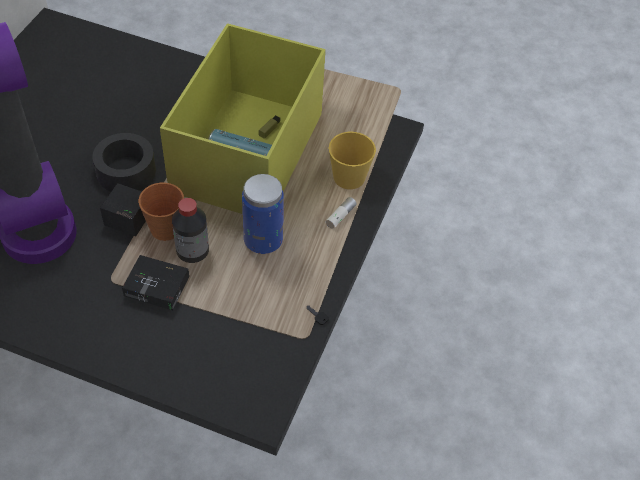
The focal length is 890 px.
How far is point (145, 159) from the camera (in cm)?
165.6
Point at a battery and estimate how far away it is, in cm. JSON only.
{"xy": [341, 212], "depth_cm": 163.2}
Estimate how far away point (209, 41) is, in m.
2.95
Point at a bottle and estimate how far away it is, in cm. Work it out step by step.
Location: (190, 232)
Edge pixels: (173, 232), (206, 228)
Span in pixels = √((206 − 173)² + (232 − 228)²) = 33 px
Actual span ≈ 5.7 cm
Depth = focal length × actual span / span in pixels = 890 × 5.7 / 33 = 153.7 cm
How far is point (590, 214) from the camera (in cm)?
257.2
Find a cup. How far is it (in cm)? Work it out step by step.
Location: (351, 154)
Edge pixels: (352, 132), (352, 188)
Span in pixels = 188 − 132 = 56 px
Actual span ≈ 10.6 cm
Depth = focal length × actual span / span in pixels = 890 × 10.6 / 56 = 168.5 cm
